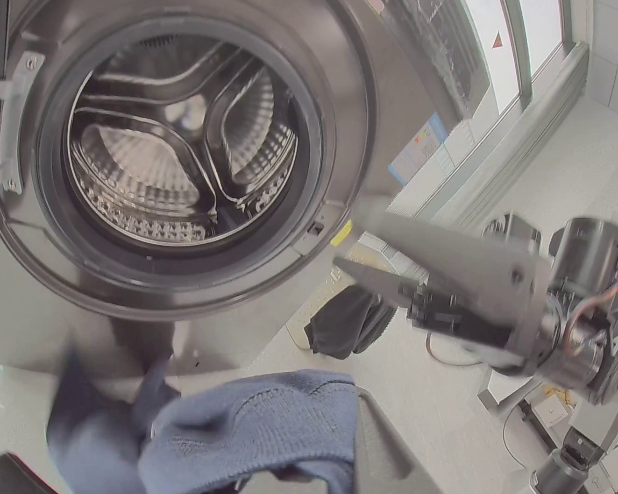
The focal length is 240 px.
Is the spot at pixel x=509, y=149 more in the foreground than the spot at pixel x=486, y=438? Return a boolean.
False

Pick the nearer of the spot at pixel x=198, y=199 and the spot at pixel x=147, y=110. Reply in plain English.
Weighing the spot at pixel x=198, y=199 against the spot at pixel x=147, y=110 for camera distance, the nearer is the spot at pixel x=147, y=110.

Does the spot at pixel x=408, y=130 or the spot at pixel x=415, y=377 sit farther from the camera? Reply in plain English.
Of the spot at pixel x=408, y=130 and the spot at pixel x=415, y=377, the camera is farther from the spot at pixel x=415, y=377.

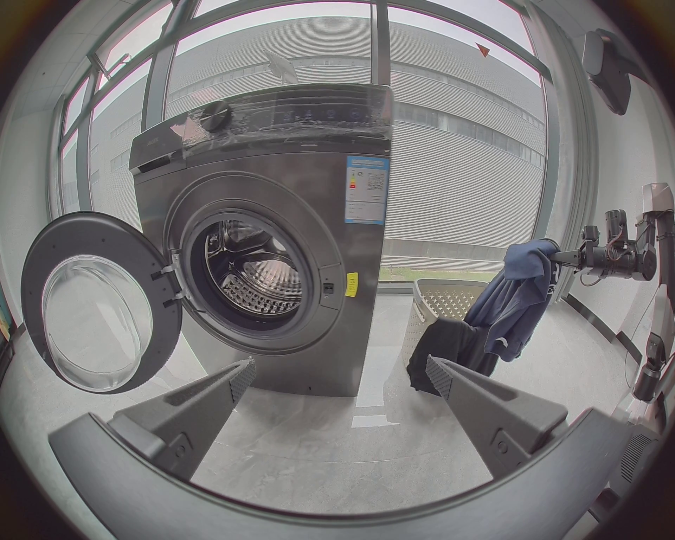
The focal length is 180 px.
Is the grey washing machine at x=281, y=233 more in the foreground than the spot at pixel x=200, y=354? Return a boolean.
True

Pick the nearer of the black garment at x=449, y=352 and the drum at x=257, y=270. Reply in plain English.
Weighing the black garment at x=449, y=352 against the drum at x=257, y=270 for camera distance, the nearer is the black garment.

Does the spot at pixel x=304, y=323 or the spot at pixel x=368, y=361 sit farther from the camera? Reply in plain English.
Of the spot at pixel x=304, y=323 and the spot at pixel x=368, y=361, the camera is farther from the spot at pixel x=368, y=361.

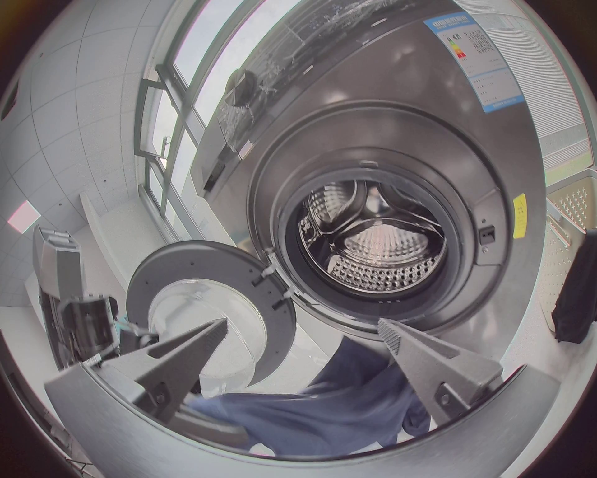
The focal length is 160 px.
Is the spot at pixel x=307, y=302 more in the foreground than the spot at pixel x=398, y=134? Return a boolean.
False

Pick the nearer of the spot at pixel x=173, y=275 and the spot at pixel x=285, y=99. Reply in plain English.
Weighing the spot at pixel x=173, y=275 against the spot at pixel x=285, y=99 for camera distance, the nearer is the spot at pixel x=285, y=99.

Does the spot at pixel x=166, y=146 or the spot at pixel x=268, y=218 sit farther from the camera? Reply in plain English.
Of the spot at pixel x=166, y=146 and the spot at pixel x=268, y=218, the camera is farther from the spot at pixel x=166, y=146.

